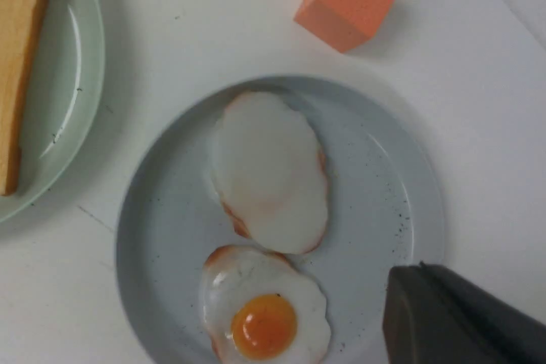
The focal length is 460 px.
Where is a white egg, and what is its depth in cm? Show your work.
Location: (261, 306)
Endpoints: (198, 304), (325, 304)
Apparent span = 325 − 198 = 127 px
Actual span ≈ 7.7 cm
Depth = focal length × actual span / apparent span = 460 × 7.7 / 127 = 27.9 cm
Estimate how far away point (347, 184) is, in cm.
27.7
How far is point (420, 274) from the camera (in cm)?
10.2
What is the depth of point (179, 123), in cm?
24.2
